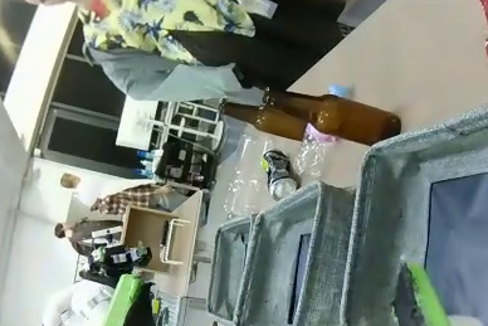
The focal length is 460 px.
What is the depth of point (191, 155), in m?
5.331
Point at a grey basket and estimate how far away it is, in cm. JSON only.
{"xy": [318, 310], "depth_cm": 53.1}
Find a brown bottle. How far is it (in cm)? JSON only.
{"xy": [338, 116], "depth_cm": 58.6}
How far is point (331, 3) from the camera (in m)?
1.593
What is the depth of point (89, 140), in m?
5.851
